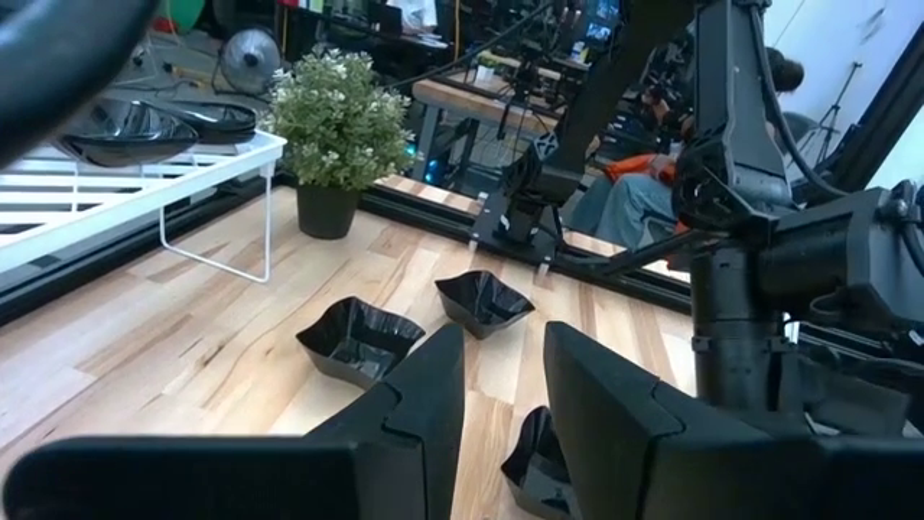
Query: In the frame, are the gripper jaws left or right of the glossy black plate at [123, 135]?
Result: Right.
Query: To end up at the black mini plate at [361, 338], should the glossy black plate at [123, 135] be nudged left or right?
Result: Right.
Query: Ignoring horizontal offset, is the black mini plate at [361, 338] down or up from the glossy black plate at [123, 135] in the frame?
Result: Down.
Query: Would moving the gripper ahead by 10 cm carry its fingertips past the glossy black plate at [123, 135]? (Y/N)
Result: N.
